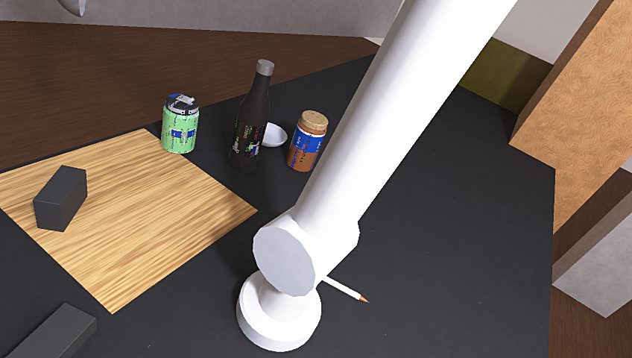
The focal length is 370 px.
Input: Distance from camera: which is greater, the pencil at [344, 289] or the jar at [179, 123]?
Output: jar
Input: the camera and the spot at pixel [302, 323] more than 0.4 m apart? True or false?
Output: true
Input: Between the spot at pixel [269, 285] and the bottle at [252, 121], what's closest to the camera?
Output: spot at pixel [269, 285]
